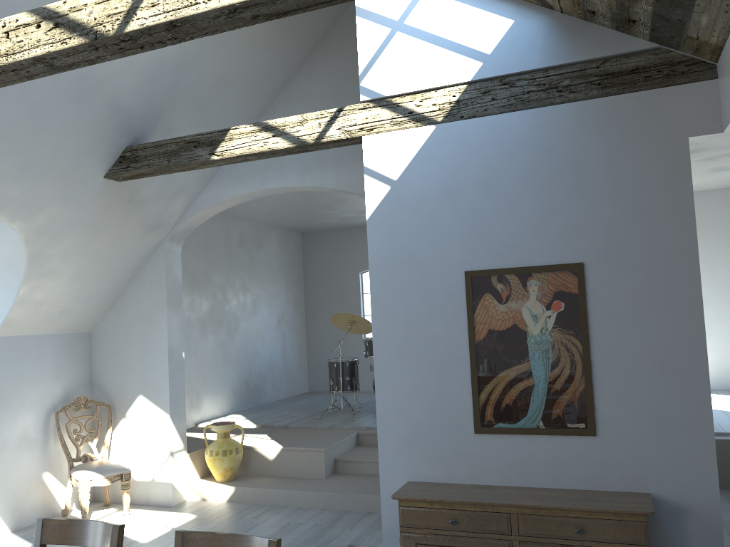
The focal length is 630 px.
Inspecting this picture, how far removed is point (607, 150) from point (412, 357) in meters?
1.79

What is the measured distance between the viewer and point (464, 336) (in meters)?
4.12

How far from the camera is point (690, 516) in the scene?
3.59 m

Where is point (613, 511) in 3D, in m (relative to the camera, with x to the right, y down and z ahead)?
(1.34, 1.28, 3.40)

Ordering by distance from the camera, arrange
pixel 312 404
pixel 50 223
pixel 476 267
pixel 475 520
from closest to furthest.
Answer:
pixel 475 520 → pixel 476 267 → pixel 50 223 → pixel 312 404

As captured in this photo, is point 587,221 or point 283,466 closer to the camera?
point 587,221

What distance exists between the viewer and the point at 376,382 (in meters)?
4.32

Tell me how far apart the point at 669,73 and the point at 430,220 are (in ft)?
5.50

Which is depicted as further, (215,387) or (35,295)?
(215,387)

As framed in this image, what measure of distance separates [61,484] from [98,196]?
306 centimetres

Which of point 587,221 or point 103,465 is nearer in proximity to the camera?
point 587,221

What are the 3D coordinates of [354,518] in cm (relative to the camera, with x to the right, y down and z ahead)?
(-9, 223, 573)

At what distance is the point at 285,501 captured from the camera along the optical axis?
20.5 ft

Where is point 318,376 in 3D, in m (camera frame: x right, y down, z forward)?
(-0.85, 1.88, 11.55)

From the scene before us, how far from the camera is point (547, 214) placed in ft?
13.0

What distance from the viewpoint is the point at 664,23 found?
11.4 feet

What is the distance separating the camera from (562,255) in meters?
3.92

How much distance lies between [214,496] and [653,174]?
518 centimetres

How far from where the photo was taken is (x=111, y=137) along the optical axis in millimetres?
5045

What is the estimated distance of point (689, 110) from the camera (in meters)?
3.70

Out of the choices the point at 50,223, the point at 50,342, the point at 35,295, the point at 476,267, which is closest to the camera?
the point at 476,267

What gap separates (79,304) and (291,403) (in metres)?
4.42

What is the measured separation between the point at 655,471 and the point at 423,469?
1.40m
